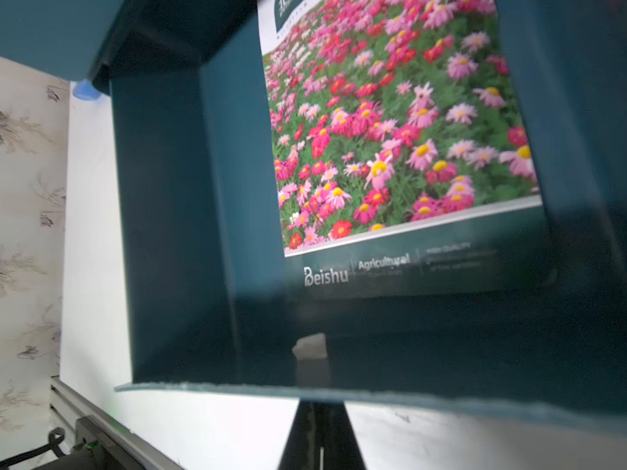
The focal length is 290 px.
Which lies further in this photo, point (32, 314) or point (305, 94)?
point (32, 314)

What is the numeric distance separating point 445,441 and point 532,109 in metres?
0.107

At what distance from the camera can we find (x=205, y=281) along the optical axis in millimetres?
170

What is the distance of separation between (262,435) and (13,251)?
58.5cm

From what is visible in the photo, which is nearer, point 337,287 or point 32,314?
point 337,287

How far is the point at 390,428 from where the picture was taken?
116 mm

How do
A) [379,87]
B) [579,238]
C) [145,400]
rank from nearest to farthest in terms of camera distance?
[579,238] < [379,87] < [145,400]

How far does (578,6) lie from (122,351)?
0.391 m

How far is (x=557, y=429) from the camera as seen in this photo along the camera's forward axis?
0.278 feet

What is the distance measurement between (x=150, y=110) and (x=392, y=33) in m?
0.134

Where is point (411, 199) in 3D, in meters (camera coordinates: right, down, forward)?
(0.036, -0.012, 0.108)

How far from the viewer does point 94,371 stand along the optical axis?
0.355m

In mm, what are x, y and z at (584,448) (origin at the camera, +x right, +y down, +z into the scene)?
(76, 56, 81)

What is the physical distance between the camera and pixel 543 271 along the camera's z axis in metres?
0.087

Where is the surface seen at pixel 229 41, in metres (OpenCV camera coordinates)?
(-0.051, -0.110, 0.182)

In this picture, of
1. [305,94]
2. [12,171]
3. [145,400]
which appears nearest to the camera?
[305,94]

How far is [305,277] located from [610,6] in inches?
4.98

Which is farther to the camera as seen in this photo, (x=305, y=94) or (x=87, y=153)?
(x=87, y=153)

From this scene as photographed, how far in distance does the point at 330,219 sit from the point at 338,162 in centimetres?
2.4

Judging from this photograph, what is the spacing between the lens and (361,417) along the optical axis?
0.123 meters

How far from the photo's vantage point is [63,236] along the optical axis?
0.540 metres

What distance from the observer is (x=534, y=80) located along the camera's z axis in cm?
9.0

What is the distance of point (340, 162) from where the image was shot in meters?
0.129
